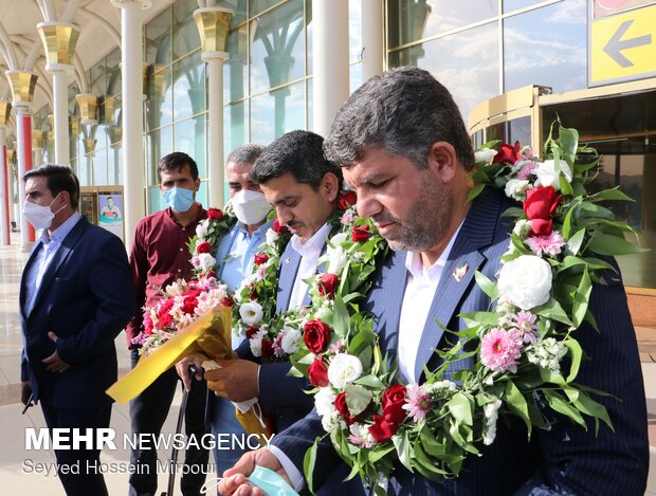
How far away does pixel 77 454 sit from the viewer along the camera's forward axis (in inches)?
118

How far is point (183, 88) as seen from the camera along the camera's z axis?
19.3m

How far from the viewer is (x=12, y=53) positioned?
24.2 m

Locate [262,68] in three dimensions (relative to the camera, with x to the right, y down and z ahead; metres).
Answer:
(-1.58, -4.37, 15.31)

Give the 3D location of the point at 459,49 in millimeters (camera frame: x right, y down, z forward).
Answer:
(2089, -3154, 9992)

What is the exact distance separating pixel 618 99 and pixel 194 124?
515 inches

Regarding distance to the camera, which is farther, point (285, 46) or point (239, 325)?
point (285, 46)

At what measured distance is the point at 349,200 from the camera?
2426 mm

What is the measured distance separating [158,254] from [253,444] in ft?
5.93

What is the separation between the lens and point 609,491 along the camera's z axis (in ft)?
3.94

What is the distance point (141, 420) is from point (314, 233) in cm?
206

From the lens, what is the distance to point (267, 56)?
49.6ft

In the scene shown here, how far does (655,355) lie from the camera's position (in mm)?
6992

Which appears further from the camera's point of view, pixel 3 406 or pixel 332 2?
pixel 332 2

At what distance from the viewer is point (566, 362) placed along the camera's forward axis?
1.29 meters

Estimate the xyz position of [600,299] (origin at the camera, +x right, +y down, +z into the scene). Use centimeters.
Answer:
(56, 11, 129)

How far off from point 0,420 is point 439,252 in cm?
491

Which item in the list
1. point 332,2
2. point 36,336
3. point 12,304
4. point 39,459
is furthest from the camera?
point 12,304

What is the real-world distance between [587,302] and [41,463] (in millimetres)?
4181

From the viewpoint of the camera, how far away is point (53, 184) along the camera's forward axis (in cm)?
337

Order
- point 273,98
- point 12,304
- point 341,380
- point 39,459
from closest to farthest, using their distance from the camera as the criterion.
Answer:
point 341,380 < point 39,459 < point 12,304 < point 273,98

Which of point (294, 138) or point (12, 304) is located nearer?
point (294, 138)

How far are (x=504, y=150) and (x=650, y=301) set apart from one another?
25.5 feet
